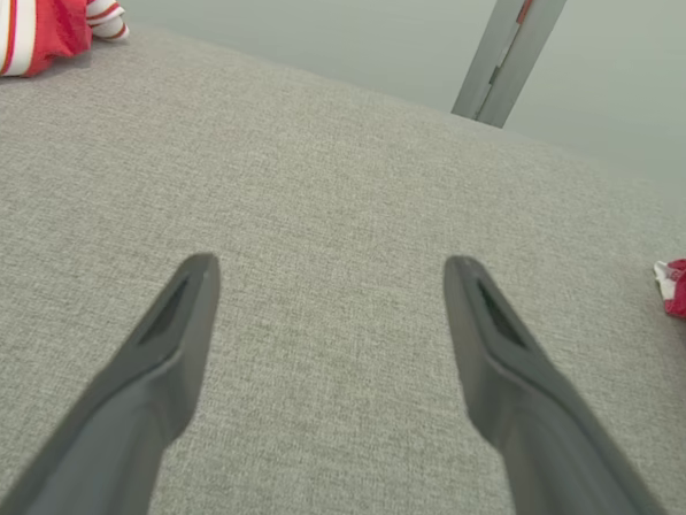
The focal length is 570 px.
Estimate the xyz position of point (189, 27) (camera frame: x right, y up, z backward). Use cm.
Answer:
(-20.2, 30.4, -71.6)

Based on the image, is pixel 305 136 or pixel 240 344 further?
pixel 305 136

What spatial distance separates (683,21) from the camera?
0.685 m

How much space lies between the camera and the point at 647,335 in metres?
0.281

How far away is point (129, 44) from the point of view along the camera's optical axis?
399 mm

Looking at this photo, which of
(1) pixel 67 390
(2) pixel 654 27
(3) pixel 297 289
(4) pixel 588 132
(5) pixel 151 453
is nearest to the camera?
(5) pixel 151 453

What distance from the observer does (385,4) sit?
0.688 metres

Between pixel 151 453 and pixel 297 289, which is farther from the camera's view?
pixel 297 289

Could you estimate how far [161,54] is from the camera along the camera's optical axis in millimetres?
395

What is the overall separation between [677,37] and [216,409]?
0.756m

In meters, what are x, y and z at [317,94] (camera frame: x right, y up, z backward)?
(-0.018, 0.120, -0.409)

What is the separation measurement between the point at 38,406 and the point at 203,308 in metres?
0.120

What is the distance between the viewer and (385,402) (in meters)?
0.212

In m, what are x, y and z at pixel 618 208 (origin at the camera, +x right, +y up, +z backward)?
(0.187, 0.033, -0.386)

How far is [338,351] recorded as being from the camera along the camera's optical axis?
223mm

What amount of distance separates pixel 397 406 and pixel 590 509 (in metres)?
0.153

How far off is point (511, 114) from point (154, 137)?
596 millimetres

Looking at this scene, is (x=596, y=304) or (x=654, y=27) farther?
(x=654, y=27)

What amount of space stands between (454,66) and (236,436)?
65.6cm

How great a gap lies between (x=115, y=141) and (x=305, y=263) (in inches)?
4.94

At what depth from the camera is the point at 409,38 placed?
0.714 meters

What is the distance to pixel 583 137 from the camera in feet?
2.582

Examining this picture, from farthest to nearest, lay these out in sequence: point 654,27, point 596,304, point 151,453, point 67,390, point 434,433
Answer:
1. point 654,27
2. point 596,304
3. point 434,433
4. point 67,390
5. point 151,453
